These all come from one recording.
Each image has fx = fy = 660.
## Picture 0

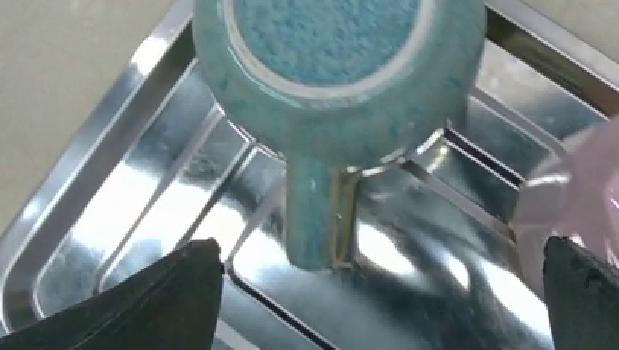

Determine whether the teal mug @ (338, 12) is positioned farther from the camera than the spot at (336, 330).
No.
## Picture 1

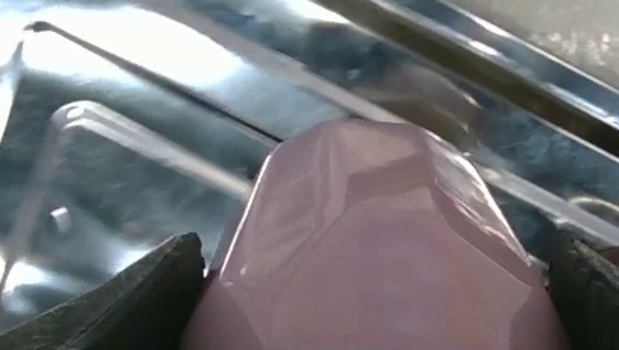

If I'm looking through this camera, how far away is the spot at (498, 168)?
0.214 meters.
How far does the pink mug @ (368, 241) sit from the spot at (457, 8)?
0.108 meters.
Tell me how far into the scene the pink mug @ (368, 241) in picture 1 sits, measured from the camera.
0.117 meters.
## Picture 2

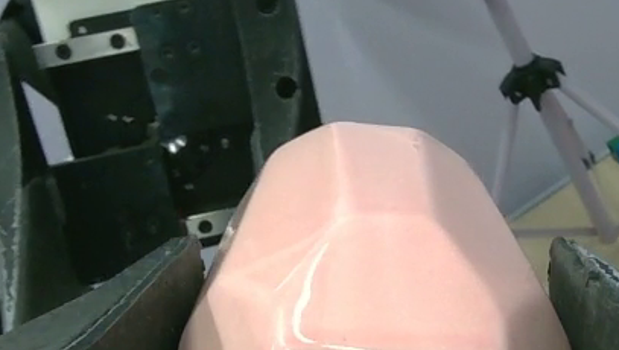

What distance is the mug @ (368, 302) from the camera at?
0.102 meters.
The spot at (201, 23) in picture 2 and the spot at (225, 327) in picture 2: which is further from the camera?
The spot at (201, 23) in picture 2.
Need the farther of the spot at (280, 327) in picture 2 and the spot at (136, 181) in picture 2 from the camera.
The spot at (136, 181) in picture 2.
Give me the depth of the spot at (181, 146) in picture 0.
0.310 meters.
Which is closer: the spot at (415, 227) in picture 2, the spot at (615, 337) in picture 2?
The spot at (615, 337) in picture 2.
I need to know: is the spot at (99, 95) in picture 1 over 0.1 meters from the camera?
Yes.
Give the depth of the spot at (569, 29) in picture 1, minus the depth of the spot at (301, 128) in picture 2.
-0.043 meters.
